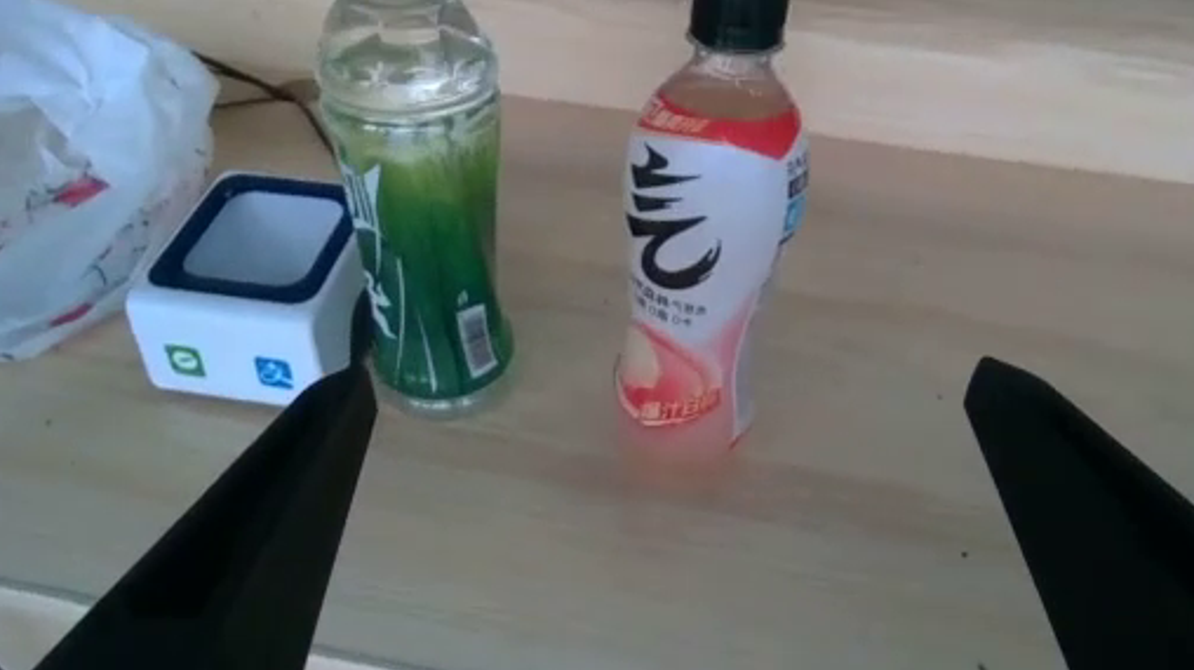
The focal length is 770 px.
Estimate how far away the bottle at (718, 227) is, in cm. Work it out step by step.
Physical size ≈ 6.1 cm
Edge pixels: (626, 223), (795, 231)
Apparent size = √((795 - 626)² + (231 - 223)²) = 169 px
Depth = focal length × physical size / apparent size = 770 × 6.1 / 169 = 27.8 cm
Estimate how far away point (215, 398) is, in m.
0.392
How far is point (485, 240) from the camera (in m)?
0.332
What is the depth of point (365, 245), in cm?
32.4
